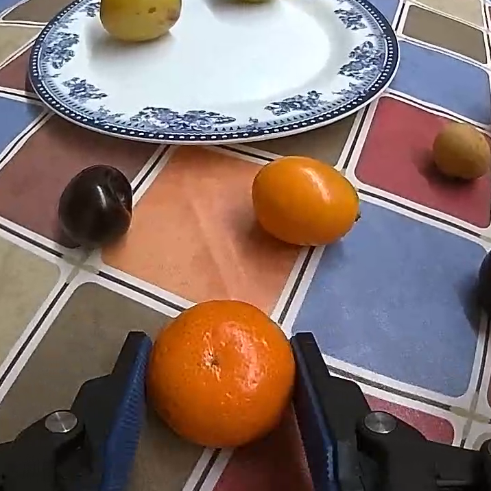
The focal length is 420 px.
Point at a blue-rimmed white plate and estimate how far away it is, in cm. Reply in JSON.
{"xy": [283, 66], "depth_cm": 21.4}
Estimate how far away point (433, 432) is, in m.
0.113
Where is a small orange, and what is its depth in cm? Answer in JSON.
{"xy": [222, 366], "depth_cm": 9.4}
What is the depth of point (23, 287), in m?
0.147
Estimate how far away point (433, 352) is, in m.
0.129
